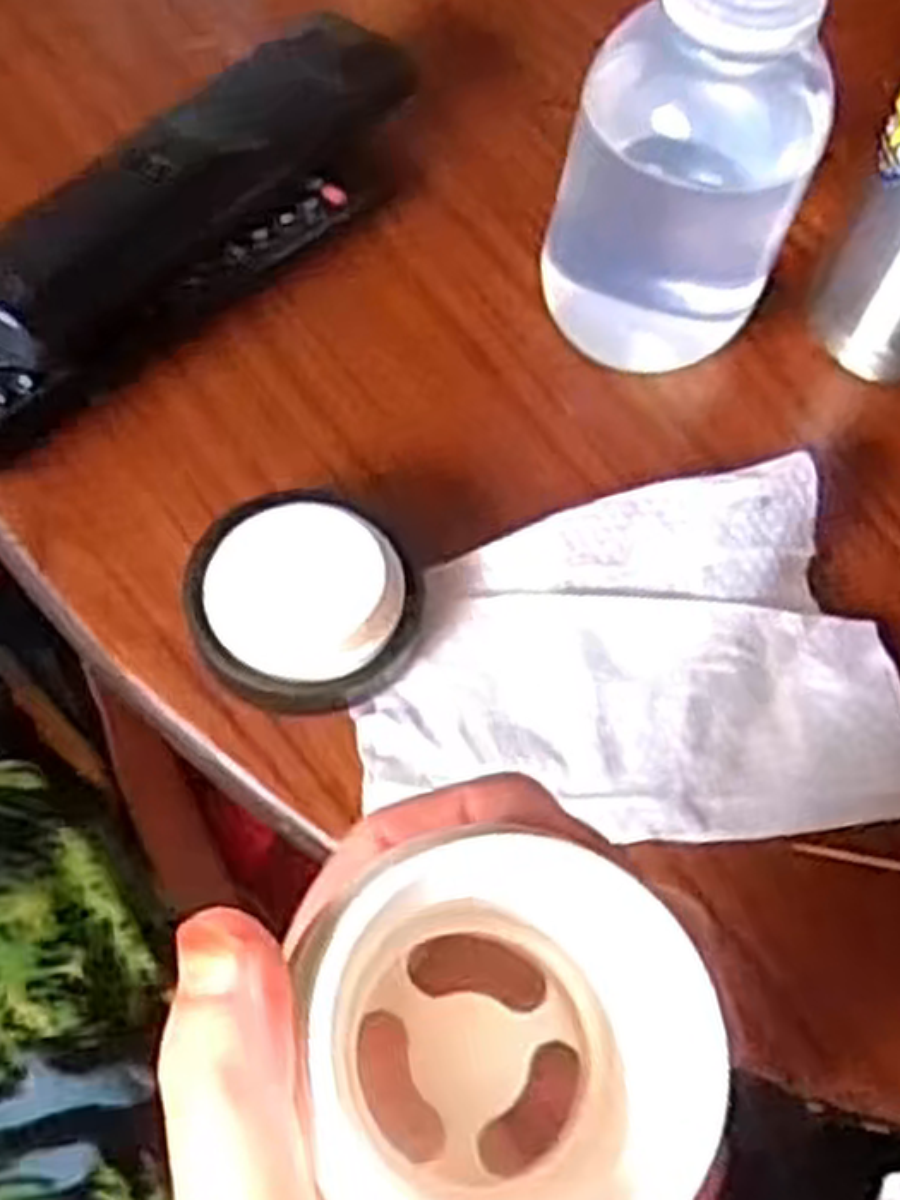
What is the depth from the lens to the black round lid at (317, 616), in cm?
37.5
